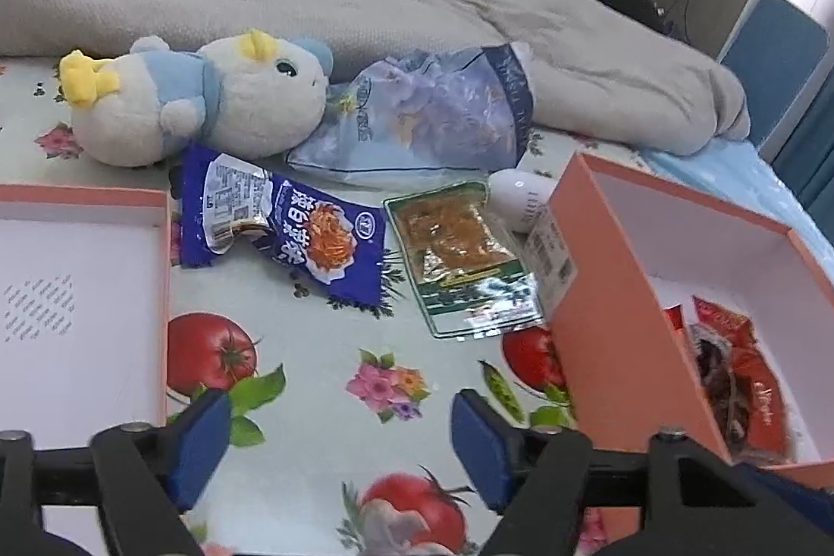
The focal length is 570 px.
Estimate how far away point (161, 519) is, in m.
0.070
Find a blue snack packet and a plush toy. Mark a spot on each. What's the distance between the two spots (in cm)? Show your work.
Blue snack packet: at (303, 228), depth: about 45.3 cm
Plush toy: at (249, 95), depth: about 45.0 cm
Offset across the image: about 12.0 cm
Depth offset = 45.3 - 45.0 = 0.3 cm
Straight-line distance = sqrt(offset across the image^2 + depth offset^2) = sqrt(12.0^2 + 0.3^2) = 12.0 cm
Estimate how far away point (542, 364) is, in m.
0.431
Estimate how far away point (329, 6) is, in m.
0.643
